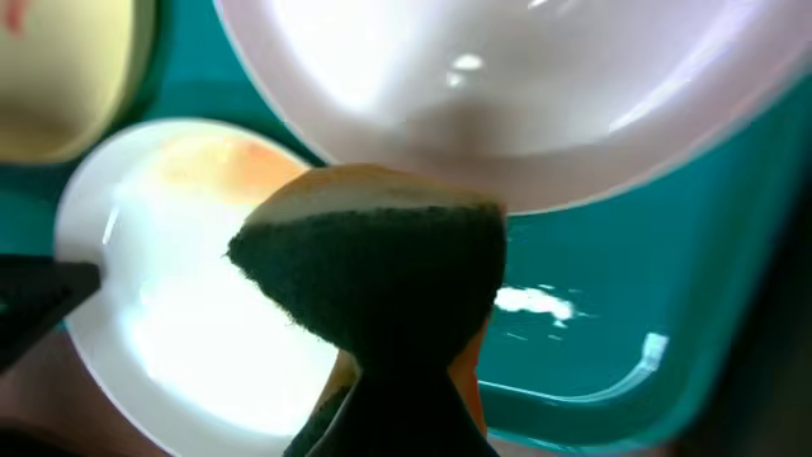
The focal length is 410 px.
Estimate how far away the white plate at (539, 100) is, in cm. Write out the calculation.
True span: about 16.3 cm
Opposite edges: (272, 105), (760, 105)
Span in pixels = 760 - 272 = 488 px
Depth = focal length * true span / span in pixels = 410 * 16.3 / 488 = 13.7 cm
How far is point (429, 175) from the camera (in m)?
0.158
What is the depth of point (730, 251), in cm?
14.3
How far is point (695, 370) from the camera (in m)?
0.158
